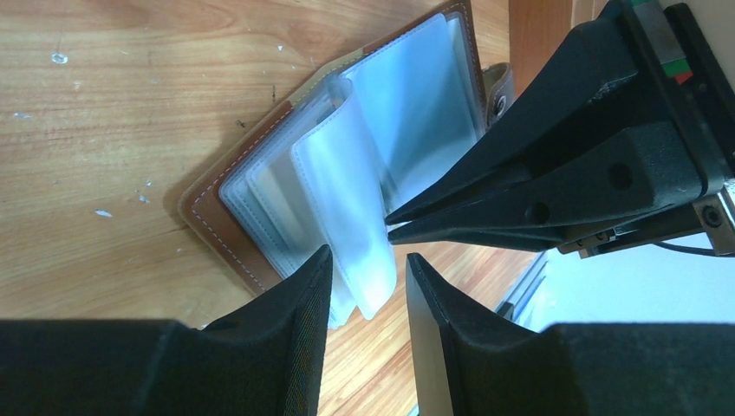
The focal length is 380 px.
Distance (the open card holder at 347,147, pixel 122,263): 84 millimeters.
Distance (pixel 29,71, pixel 667,221): 191 millimeters.
Distance (pixel 161,25, pixel 649,64): 136 millimeters.
Distance (pixel 326,71, pixel 505,196): 89 millimeters.
nearer the camera, pixel 122,263 or the open card holder at 347,147: Pixel 122,263.
pixel 161,25 depth (from camera): 107 millimeters.
pixel 649,64 observed depth: 99 millimeters.
